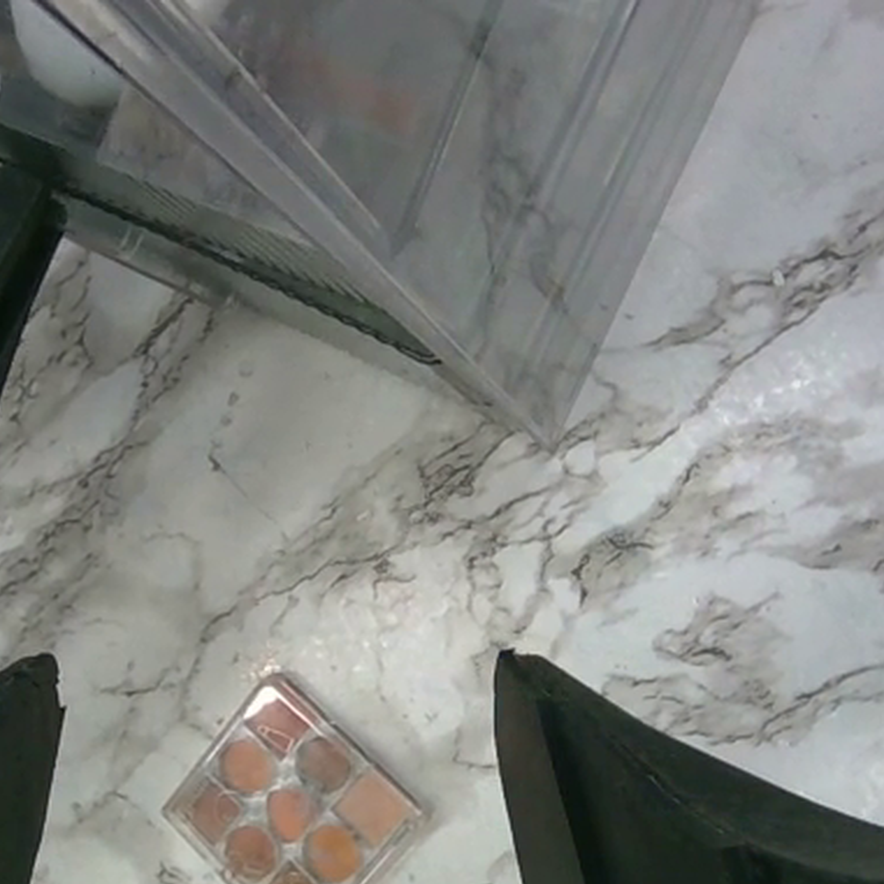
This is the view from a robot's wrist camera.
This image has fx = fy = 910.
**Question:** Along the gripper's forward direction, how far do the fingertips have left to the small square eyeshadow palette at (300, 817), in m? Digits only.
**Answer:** 0.051

